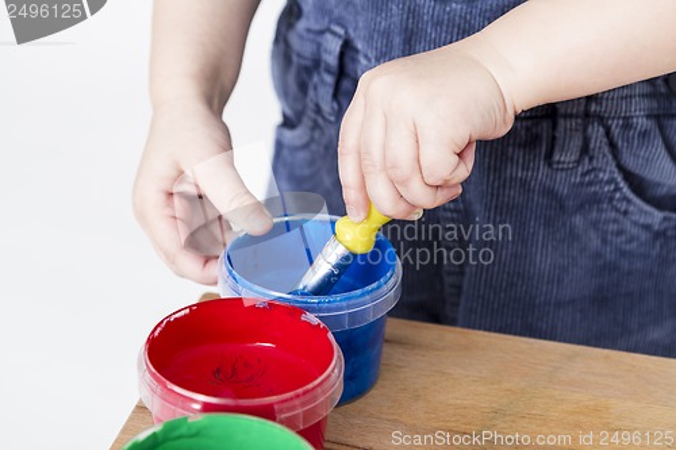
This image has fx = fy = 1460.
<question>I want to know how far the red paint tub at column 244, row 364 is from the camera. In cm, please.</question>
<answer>52.0 cm</answer>
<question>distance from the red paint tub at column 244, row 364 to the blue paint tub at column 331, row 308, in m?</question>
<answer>0.041 m</answer>
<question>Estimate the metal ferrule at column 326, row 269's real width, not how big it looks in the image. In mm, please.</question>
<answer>12 mm</answer>
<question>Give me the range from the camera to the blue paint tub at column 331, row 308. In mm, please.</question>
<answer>539 mm</answer>
